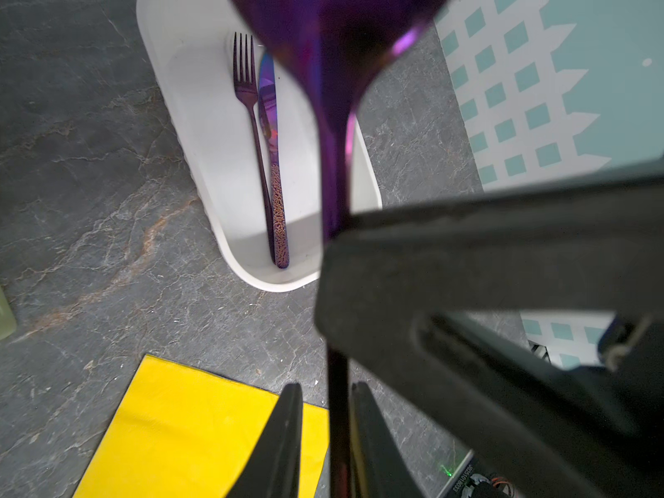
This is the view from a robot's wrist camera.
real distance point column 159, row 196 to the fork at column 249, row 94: 131 millimeters
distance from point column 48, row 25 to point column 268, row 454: 323 millimeters
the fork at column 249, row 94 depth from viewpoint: 281 millimeters
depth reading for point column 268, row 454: 65 millimeters
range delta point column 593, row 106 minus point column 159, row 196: 164 millimeters
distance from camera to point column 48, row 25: 205 millimeters
